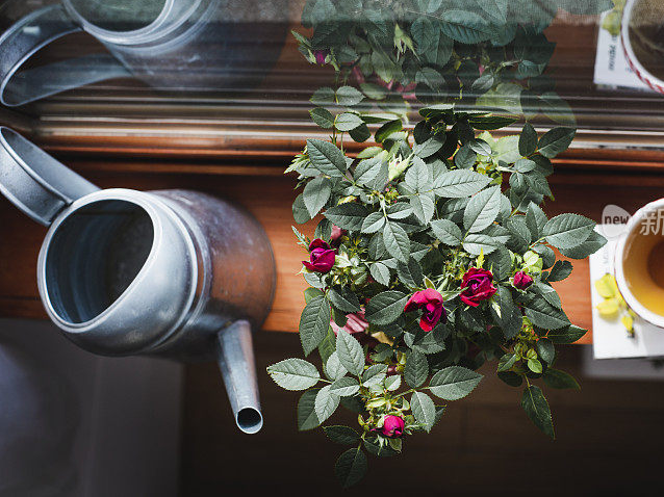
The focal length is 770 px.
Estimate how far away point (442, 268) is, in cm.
46.2
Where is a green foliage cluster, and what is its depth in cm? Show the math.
Position in the image: (422, 249)
Edge pixels: (353, 482), (478, 111)
Size in the image = sqrt((478 - 353)^2 + (482 - 111)^2) = 391 px
Actual size ≈ 23.2 cm
Depth = focal length * actual size / size in the image = 770 * 23.2 / 391 = 45.7 cm
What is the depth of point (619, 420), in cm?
77.9
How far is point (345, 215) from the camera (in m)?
0.447
